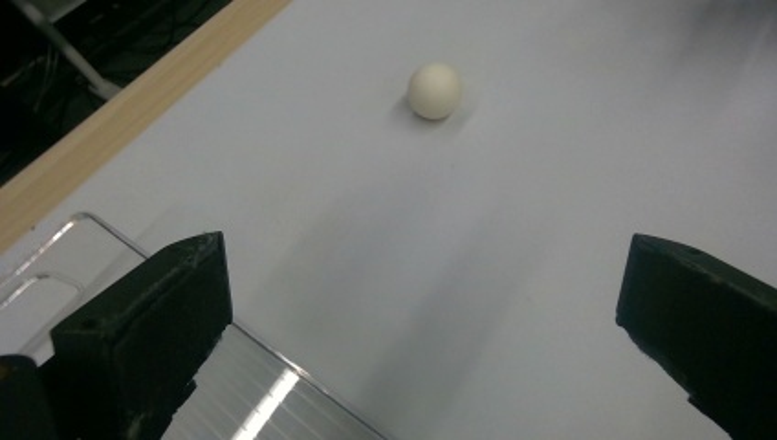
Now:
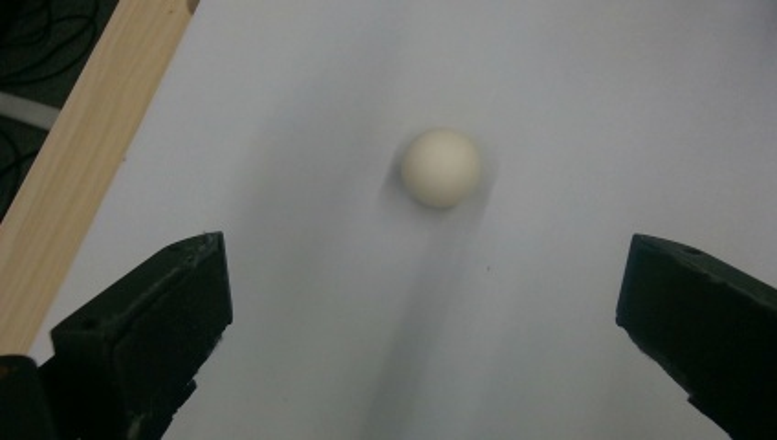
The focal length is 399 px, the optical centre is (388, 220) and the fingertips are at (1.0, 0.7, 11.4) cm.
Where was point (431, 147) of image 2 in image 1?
[427, 73]
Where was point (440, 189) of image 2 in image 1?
[429, 99]
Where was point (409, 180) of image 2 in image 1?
[410, 98]
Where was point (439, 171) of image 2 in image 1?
[432, 88]
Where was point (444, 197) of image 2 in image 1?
[431, 106]
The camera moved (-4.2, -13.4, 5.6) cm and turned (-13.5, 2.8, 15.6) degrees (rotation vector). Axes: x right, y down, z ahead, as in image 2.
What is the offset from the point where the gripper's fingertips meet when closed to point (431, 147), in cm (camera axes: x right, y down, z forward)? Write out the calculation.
Same point in image 1: (427, 73)
Lens distortion: small
With the camera's turn undone = (427, 73) rotated by (13.5, -2.8, -15.6) degrees = (351, -48)
Shift in y = -48 - 147 = -195 px
Pixels from centre = -48 - 220 = -268 px
Depth = (focal length * move down - pixels from centre * move ahead) / shift = (399 * (-13.4) - (-268) * 5.6) / (-195) = (-5346.6 - (-1500.8)) / (-195) = -3845.8 / (-195) = 19.7 cm
Right of the camera = (x - centre x) * depth / focal length = (431 - 388) * 19.7 / 399 = 2.1 cm
Down from the camera = (y - centre y) * depth / focal length = (147 - 220) * 19.7 / 399 = -3.6 cm
From the fingertips = (right, down, depth) - fingertips = (2.1, -3.6, 19.7) - (1.0, 0.7, 11.4) = (1.1, -4.3, 8.3) cm
If I closed now, would that point be between the fingertips? no
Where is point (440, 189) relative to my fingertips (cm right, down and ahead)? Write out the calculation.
Same point in image 1: (429, 99)
Lens distortion: small
With the camera's turn undone = (429, 99) rotated by (13.5, -2.8, -15.6) degrees = (362, -17)
Shift in y = -17 - 189 = -206 px
Pixels from centre = -17 - 220 = -237 px
Depth = (focal length * move down - pixels from centre * move ahead) / shift = (399 * (-13.4) - (-237) * 5.6) / (-206) = (-5346.6 - (-1327.2)) / (-206) = -4019.4 / (-206) = 19.5 cm
Right of the camera = (x - centre x) * depth / focal length = (440 - 388) * 19.5 / 399 = 2.5 cm
Down from the camera = (y - centre y) * depth / focal length = (189 - 220) * 19.5 / 399 = -1.5 cm
From the fingertips = (right, down, depth) - fingertips = (2.5, -1.5, 19.5) - (1.0, 0.7, 11.4) = (1.5, -2.2, 8.1) cm
If I closed now, would that point be between the fingertips? no
